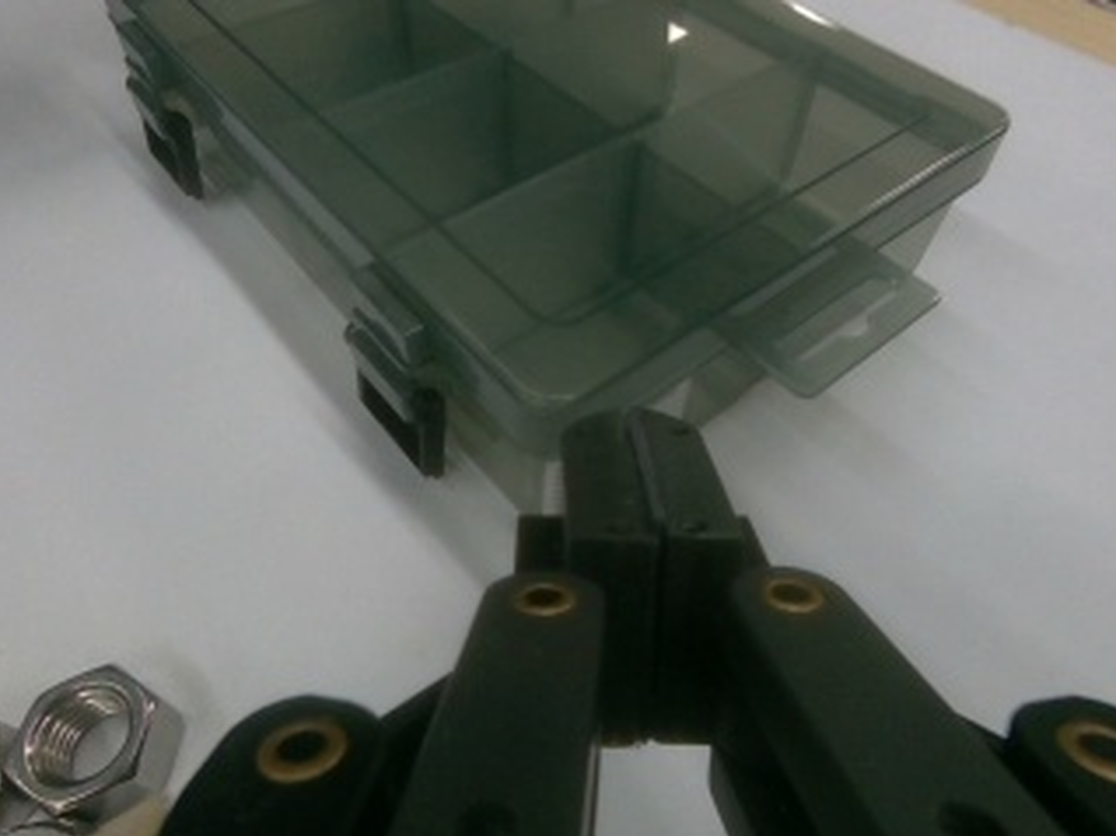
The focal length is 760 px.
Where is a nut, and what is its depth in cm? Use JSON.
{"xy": [99, 711], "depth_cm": 12.5}
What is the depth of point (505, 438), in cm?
13.3
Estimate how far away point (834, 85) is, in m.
0.188
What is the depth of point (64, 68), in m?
0.248
